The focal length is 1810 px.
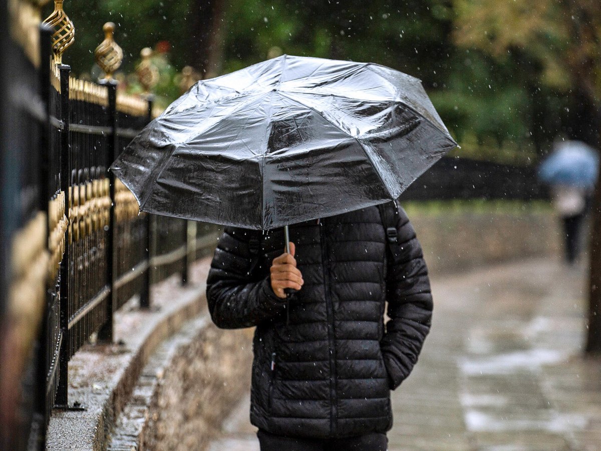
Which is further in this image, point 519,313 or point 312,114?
point 519,313

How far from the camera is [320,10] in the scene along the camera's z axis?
40.3 meters

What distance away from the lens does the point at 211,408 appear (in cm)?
1300

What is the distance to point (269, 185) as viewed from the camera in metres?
6.08

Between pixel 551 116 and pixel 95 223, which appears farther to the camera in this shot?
pixel 551 116

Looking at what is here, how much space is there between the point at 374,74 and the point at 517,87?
1816 inches

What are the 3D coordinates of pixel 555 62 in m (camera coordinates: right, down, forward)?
(5.40, -3.44, 38.37)

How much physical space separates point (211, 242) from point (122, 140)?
8.43 meters

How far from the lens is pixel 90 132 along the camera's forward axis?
9.14 meters

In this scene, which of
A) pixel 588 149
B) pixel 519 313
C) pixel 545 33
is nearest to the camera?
pixel 519 313

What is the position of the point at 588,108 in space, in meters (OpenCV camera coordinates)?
(8.30, -3.37, 52.25)

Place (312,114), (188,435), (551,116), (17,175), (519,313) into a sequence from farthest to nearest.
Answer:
(551,116)
(519,313)
(188,435)
(312,114)
(17,175)

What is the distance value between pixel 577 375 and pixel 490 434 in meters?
4.03

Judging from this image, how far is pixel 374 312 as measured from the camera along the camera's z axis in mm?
6770

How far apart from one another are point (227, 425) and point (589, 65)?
1379cm

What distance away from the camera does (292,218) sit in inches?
238

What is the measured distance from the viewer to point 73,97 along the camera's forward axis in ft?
27.2

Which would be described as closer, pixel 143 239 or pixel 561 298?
pixel 143 239

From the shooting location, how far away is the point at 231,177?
6.25m

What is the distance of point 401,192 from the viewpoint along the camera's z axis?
20.4 ft

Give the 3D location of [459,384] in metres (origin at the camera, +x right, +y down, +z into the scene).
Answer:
(1.41, 1.41, 16.06)

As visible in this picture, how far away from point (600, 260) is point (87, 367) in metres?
10.2

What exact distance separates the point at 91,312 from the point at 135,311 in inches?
138
